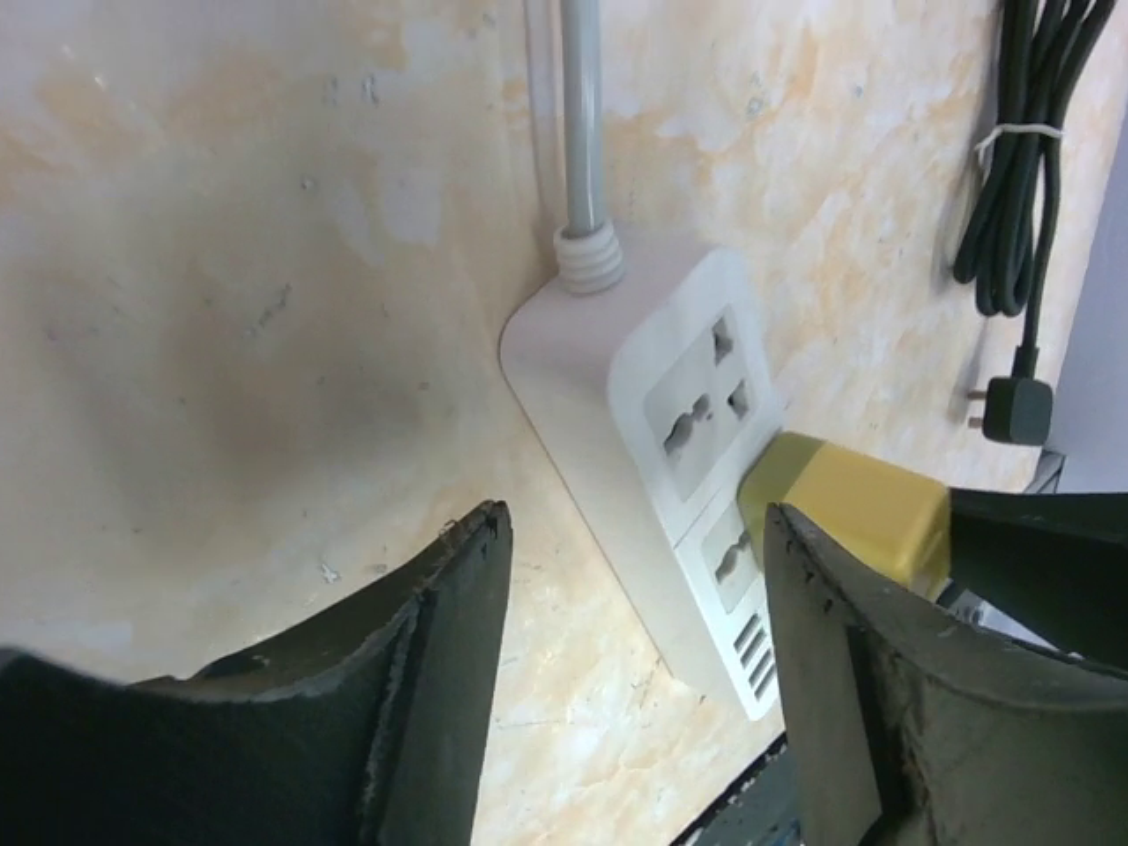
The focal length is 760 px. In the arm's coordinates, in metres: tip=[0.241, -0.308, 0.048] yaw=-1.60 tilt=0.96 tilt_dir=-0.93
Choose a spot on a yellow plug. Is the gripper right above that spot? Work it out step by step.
Yellow plug: pixel (880, 506)
Spot straight below the gripper: (508, 469)
Offset right in the image ~ 0.056 m
Offset up in the image ~ -0.009 m
Image right, in the arm's axes = (cos(yaw), sin(yaw)) = (cos(-1.60), sin(-1.60)) = (-0.029, -1.000)
Image up, in the arm's axes = (-sin(yaw), cos(yaw)) = (1.000, -0.029)
Move = offset right * image right + offset up * image up = 0.056 * (-0.029, -1.000) + (-0.009) * (1.000, -0.029) = (-0.011, -0.056) m
Goal = tip + move = (0.241, -0.308) + (-0.011, -0.056) = (0.230, -0.364) m
Distance to move = sqrt((-0.011)**2 + (-0.056)**2) = 0.057 m
Lined up (within 0.02 m)? 0.057 >= 0.02, so no
